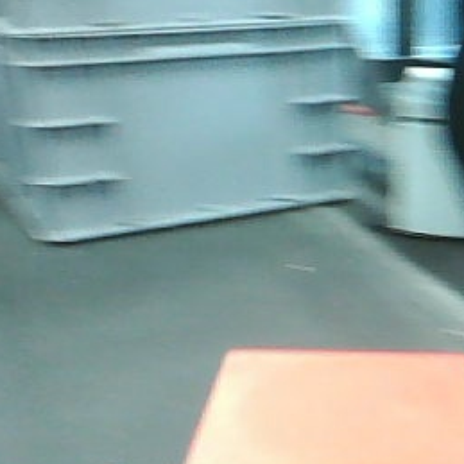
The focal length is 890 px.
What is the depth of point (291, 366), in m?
0.109
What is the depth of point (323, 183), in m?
1.135
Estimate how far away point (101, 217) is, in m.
1.019
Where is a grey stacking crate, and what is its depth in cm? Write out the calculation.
Pixel: (108, 129)
Endpoints: (145, 229), (154, 28)
Size in pixels = √((154 − 145)² + (229 − 28)²) = 201 px
Physical size ≈ 22.7 cm
Distance from the camera = focal length × physical size ÷ size in pixels = 890 × 22.7 ÷ 201 = 100.5 cm
